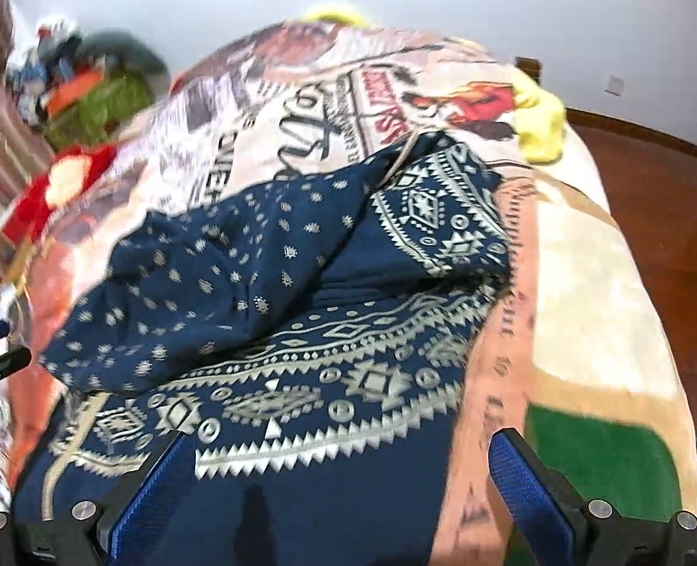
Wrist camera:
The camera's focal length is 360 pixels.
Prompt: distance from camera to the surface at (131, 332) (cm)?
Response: 26.5cm

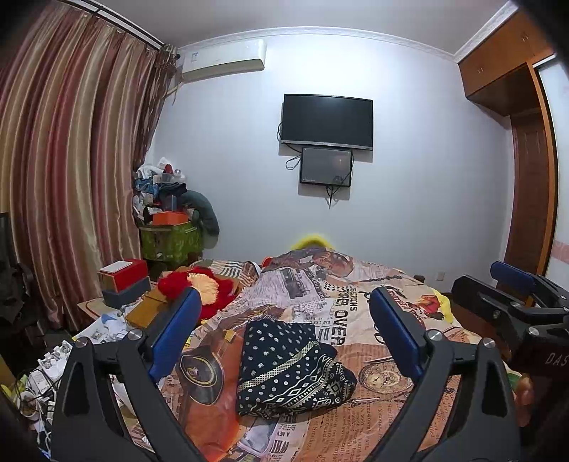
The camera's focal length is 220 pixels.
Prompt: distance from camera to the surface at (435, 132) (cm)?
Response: 147.0cm

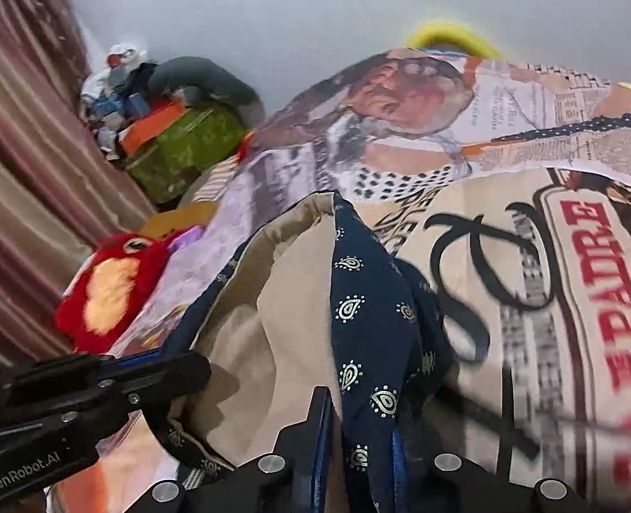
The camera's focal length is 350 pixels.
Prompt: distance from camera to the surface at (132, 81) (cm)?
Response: 125.1cm

